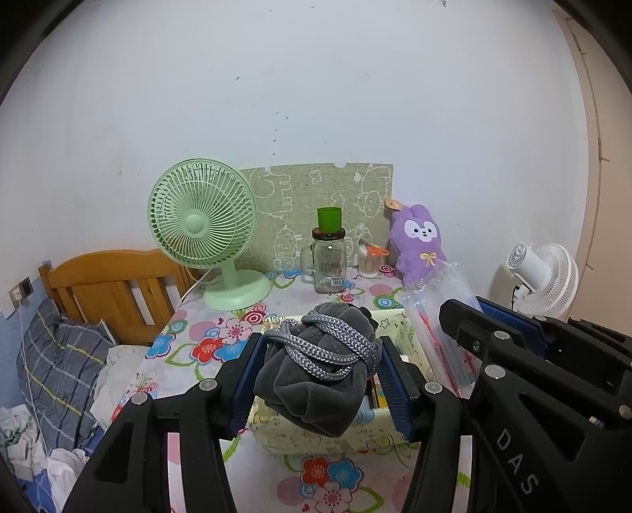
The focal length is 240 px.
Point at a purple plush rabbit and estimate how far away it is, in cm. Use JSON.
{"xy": [415, 236], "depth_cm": 55.1}
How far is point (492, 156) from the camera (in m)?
0.549
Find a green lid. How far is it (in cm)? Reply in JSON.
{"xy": [330, 216], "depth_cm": 49.1}
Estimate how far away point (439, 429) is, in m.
0.053
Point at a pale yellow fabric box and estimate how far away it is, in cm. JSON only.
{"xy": [371, 430], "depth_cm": 19.9}
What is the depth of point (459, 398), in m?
0.066
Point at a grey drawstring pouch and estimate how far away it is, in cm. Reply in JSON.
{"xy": [319, 394], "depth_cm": 7.8}
